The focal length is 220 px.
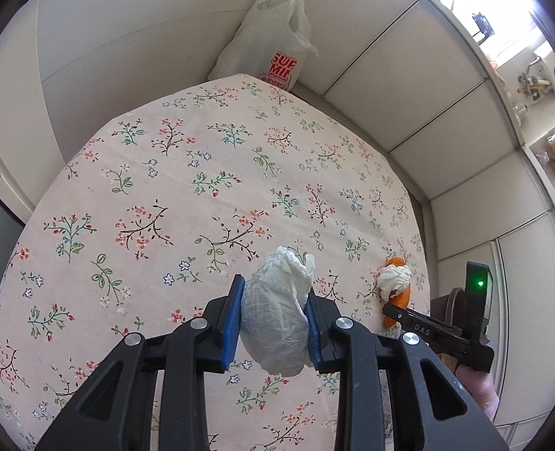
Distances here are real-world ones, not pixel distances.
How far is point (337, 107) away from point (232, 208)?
84.7cm

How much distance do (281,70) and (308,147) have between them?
18.58 inches

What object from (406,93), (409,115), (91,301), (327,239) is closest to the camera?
(91,301)

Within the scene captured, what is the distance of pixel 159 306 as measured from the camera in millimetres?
156

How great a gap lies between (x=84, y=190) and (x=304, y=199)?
9.92 inches

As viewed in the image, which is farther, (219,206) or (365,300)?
(365,300)

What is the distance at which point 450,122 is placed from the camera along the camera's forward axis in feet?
2.180

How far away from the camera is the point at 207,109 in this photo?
0.263 metres

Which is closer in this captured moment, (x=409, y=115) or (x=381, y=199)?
(x=381, y=199)

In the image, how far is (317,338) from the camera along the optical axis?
0.072 metres

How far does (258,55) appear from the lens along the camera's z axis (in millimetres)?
536

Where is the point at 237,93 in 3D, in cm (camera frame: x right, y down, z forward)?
(-6.2, -20.9, 30.5)

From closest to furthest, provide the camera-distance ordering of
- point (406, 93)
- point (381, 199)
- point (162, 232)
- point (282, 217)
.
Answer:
point (162, 232), point (282, 217), point (381, 199), point (406, 93)

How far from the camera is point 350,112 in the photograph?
2.749 ft

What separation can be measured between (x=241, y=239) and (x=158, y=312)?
106mm

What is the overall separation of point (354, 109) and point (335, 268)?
2.696ft

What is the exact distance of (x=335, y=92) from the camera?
0.784 m

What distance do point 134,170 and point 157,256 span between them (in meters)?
0.092

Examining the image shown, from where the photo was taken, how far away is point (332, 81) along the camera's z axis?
0.743m

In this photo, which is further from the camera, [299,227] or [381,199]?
[381,199]

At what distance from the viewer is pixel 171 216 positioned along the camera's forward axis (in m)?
0.190

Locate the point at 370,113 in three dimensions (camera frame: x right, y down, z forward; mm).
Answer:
(400, -476, 807)

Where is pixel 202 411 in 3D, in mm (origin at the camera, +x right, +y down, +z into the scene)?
(-20, 52, 43)
